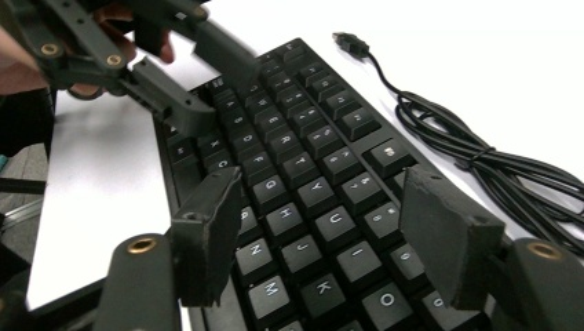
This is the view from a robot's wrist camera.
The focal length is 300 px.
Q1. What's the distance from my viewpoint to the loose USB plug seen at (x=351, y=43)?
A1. 0.229m

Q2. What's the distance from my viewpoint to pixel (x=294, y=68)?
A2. 0.213m

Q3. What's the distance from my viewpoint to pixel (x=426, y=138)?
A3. 0.164m

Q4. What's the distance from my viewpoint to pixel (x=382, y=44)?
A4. 0.238m

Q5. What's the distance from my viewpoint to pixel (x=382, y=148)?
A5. 0.149m

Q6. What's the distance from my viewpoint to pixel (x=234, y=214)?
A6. 0.078m

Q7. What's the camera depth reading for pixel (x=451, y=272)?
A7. 0.072m

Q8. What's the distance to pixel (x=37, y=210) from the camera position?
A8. 1.104m

